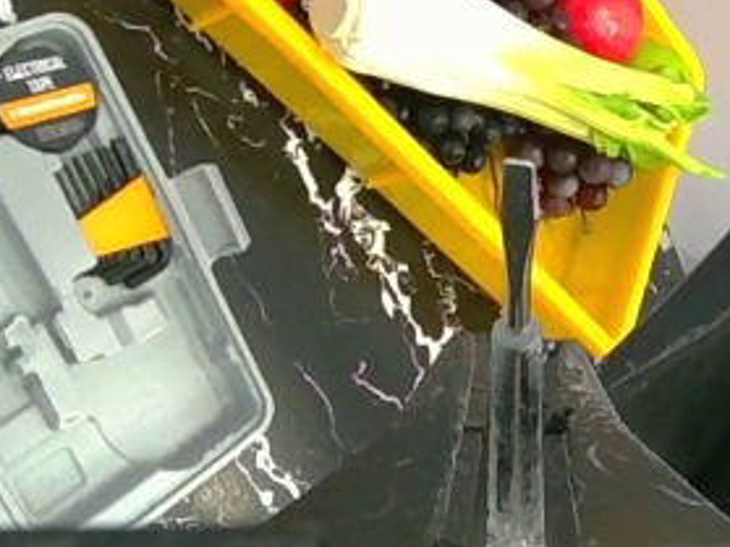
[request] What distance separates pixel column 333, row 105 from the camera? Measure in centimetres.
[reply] Depth: 50.6 cm.
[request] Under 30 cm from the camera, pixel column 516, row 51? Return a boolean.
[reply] False
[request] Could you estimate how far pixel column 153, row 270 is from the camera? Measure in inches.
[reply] The camera is 18.2 in from pixel column 153, row 270.
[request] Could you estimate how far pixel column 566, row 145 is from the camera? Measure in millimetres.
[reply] I'd say 605 mm.
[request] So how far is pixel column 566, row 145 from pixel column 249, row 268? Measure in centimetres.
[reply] Around 21.2 cm, point to point.
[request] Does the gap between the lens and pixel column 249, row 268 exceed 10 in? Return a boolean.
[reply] True
